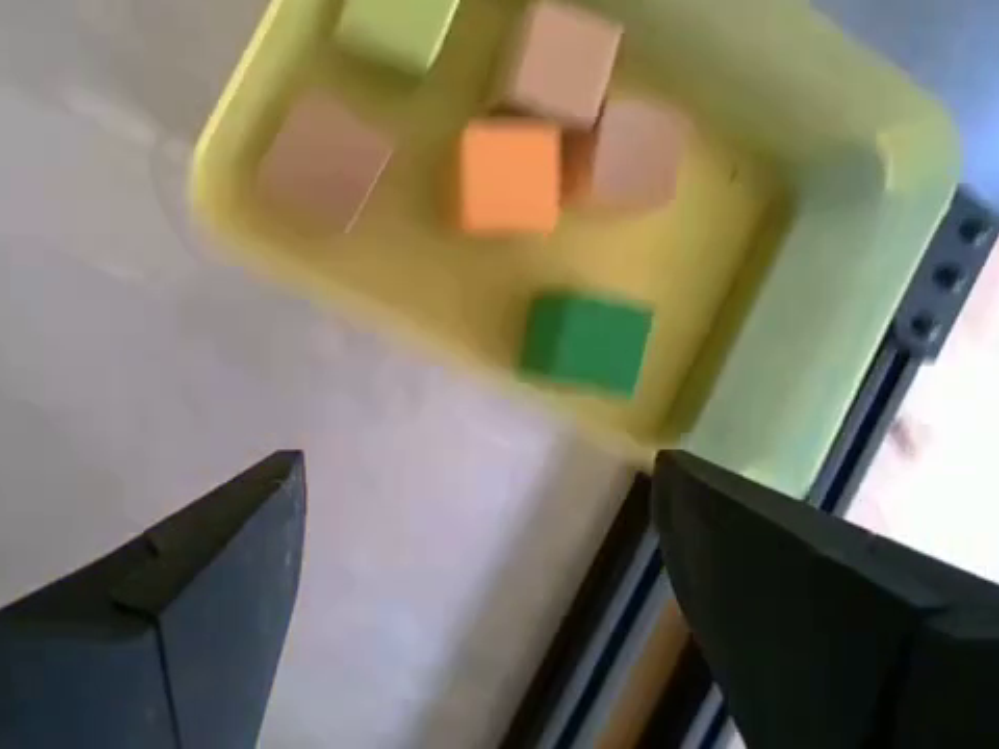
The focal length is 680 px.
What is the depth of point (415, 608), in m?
0.241
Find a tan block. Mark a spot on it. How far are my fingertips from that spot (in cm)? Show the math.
Where the fingertips would meet: pixel (473, 492), depth: about 10.9 cm
Tan block: pixel (323, 163), depth: about 19.0 cm
Forward = object depth - fingertip depth = 19.0 - 10.9 = 8.1 cm
Right of the fingertips: about -3.4 cm
Down from the fingertips: about -7.8 cm
Straight-line distance = sqrt(forward^2 + right^2 + down^2) = sqrt(8.1^2 + (-3.4)^2 + (-7.8)^2) = 11.7 cm
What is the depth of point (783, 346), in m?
0.228
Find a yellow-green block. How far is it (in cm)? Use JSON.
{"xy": [398, 34], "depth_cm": 18.8}
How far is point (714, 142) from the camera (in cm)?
23.9
